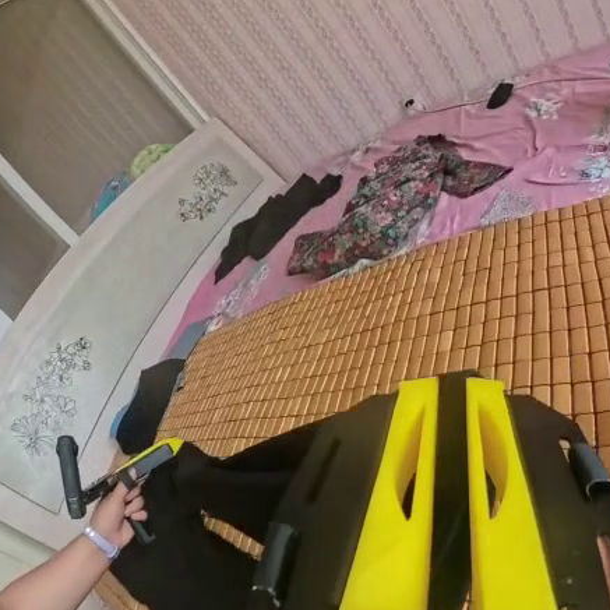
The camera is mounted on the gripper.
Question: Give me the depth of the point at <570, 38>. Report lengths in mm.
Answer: 1058

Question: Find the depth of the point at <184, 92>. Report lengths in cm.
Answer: 189.7

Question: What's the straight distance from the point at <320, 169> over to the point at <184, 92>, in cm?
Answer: 84.5

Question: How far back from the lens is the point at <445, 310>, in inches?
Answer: 21.5

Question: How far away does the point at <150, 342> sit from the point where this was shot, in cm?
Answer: 145.8

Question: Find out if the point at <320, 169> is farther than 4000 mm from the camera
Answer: nope

